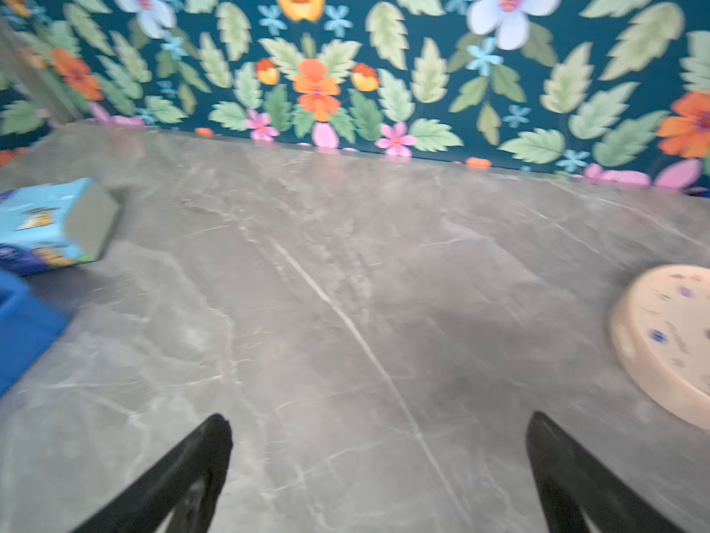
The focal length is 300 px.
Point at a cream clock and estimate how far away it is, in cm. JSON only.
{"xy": [697, 326], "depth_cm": 24.3}
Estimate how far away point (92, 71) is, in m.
0.54
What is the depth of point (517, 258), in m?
0.33
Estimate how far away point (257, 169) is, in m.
0.46
